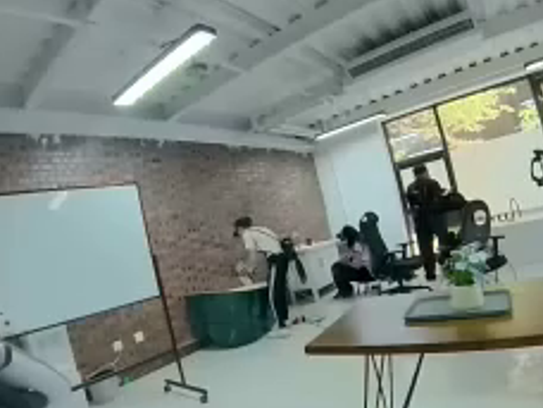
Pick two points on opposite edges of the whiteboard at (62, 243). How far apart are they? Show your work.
True span ≈ 86.2 cm
Opposite edges: (52, 192), (78, 316)
Span in pixels = √((78 - 52)² + (316 - 192)²) = 127 px
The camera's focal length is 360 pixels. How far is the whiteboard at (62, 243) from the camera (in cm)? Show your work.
Distance from the camera = focal length · true span / span in pixels = 360 · 86.2 / 127 = 244.3 cm
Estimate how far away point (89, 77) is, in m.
3.11
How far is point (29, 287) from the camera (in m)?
2.12
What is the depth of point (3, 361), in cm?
31.9
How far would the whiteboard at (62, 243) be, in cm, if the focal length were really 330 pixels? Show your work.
Distance from the camera = focal length · true span / span in pixels = 330 · 86.2 / 127 = 224.0 cm
